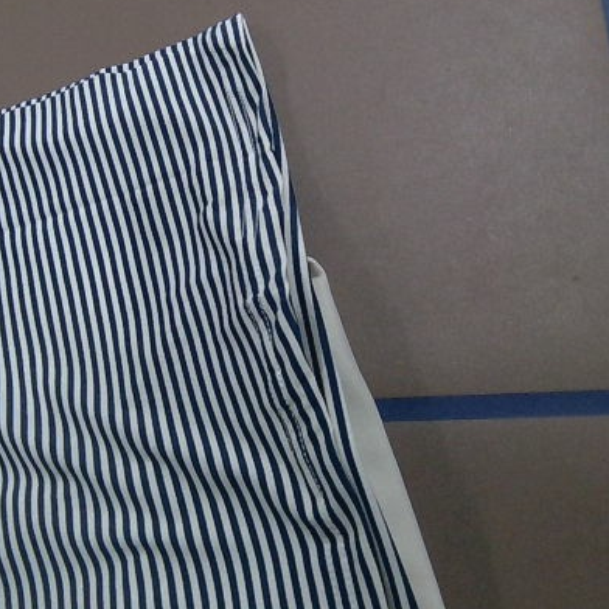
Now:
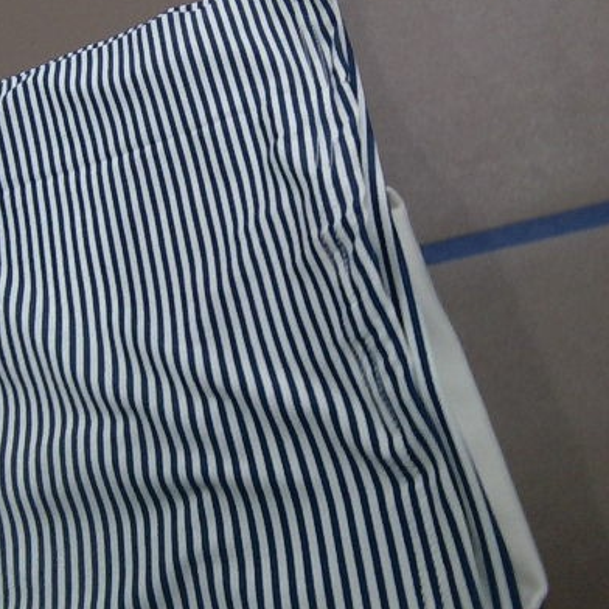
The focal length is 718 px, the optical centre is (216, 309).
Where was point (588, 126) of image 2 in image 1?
[489, 311]
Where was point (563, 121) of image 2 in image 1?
[467, 301]
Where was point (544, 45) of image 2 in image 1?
[467, 217]
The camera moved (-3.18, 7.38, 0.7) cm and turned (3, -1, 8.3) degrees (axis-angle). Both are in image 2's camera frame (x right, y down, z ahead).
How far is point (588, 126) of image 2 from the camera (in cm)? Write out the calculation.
In image 1: (489, 311)
Lens distortion: small
Without the rotation = (489, 311) rotated by (-3, 1, -8.3) degrees = (504, 308)
Shift in y = 308 − 126 = 182 px
Pixels from centre = 308 − 309 = -1 px
Depth = (focal length × move down − pixels from centre × move ahead) / shift = (718 × 7.38 − (-1) × 0.7) / 182 = (5298.84 − (-0.7)) / 182 = 5299.54 / 182 = 29.1 cm
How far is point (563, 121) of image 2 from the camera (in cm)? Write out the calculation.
In image 1: (467, 301)
Lens distortion: small
Without the rotation = (467, 301) rotated by (-3, 1, -8.3) degrees = (480, 301)
Shift in y = 301 − 121 = 180 px
Pixels from centre = 301 − 309 = -8 px
Depth = (focal length × move down − pixels from centre × move ahead) / shift = (718 × 7.38 − (-8) × 0.7) / 180 = (5298.84 − (-5.6)) / 180 = 5304.44 / 180 = 29.5 cm
